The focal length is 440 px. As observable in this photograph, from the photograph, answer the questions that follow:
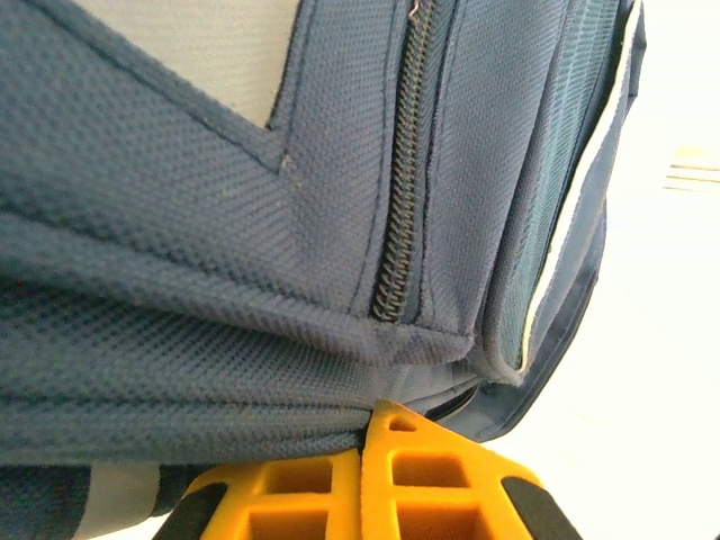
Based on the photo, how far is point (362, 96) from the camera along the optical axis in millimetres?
73

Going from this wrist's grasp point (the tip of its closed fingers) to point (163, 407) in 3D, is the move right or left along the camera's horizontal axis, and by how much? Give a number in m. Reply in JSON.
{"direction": "left", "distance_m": 0.026}

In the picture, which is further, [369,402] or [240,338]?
[369,402]

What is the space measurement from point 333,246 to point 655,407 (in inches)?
32.40

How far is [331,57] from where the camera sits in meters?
0.068

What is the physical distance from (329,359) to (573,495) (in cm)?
81.6

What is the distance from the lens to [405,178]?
8.3 centimetres

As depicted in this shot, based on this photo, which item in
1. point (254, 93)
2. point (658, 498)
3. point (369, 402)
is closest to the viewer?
point (254, 93)

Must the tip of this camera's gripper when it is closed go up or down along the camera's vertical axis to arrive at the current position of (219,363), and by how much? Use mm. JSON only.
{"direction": "up", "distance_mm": 22}

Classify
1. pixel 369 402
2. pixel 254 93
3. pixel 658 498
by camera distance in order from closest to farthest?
pixel 254 93
pixel 369 402
pixel 658 498

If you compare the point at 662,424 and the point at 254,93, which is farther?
the point at 662,424

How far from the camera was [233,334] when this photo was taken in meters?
0.061

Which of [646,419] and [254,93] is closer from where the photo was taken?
[254,93]

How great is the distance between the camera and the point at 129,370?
2.01 inches

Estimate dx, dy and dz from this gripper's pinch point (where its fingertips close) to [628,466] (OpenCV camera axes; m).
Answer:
(0.428, 0.275, 0.596)

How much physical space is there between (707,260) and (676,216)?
0.318ft

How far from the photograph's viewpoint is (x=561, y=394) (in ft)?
2.206

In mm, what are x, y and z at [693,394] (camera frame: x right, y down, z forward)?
(525, 193, 679)

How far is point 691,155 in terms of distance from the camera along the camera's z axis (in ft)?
2.671

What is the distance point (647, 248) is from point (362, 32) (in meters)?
0.900

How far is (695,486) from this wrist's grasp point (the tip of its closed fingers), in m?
0.785

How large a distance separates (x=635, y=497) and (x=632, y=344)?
0.241 metres

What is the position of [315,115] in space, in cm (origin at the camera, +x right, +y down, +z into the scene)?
(-0.6, -2.4, 6.8)

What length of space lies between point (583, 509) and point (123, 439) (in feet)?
2.761

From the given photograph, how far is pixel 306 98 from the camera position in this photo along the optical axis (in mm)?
66

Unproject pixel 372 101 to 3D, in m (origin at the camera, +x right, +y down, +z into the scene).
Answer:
(0.003, -0.028, 0.074)

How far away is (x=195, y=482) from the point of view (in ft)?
0.213
